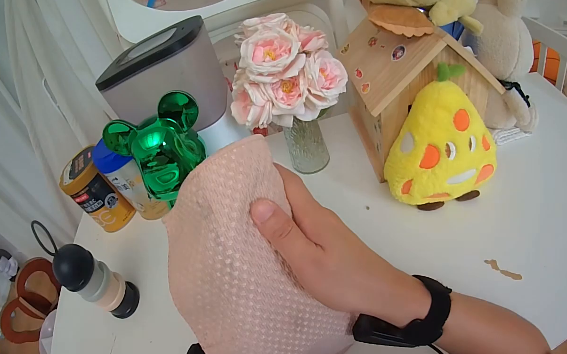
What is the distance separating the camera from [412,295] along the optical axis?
0.625 ft

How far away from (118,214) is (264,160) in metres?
0.511

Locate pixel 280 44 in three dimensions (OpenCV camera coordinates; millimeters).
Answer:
(-5, -183, 372)

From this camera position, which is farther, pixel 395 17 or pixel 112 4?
pixel 112 4

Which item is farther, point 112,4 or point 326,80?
point 112,4

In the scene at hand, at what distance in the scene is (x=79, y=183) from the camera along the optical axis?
1.611ft

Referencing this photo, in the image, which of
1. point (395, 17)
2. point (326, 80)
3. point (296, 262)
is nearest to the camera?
point (296, 262)

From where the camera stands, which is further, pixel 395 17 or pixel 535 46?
pixel 535 46

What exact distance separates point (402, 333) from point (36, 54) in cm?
121.4

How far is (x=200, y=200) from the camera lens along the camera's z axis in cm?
20.5

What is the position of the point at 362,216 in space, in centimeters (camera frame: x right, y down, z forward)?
(13.0, 6.5, 46.2)

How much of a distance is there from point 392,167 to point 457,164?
98 millimetres

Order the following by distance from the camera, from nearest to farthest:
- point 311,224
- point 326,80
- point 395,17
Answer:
1. point 311,224
2. point 395,17
3. point 326,80

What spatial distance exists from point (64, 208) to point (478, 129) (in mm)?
1364

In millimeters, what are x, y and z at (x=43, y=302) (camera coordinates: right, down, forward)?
(-1764, 873, 1421)

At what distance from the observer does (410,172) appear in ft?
1.240

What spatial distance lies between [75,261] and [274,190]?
36.6cm

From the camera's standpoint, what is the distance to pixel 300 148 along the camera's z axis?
509 mm

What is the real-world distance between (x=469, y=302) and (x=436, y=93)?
26.1 cm

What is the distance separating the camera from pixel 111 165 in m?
0.480

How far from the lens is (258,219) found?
20.6 cm

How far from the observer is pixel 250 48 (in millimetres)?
373

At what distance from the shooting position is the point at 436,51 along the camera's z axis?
0.315 metres
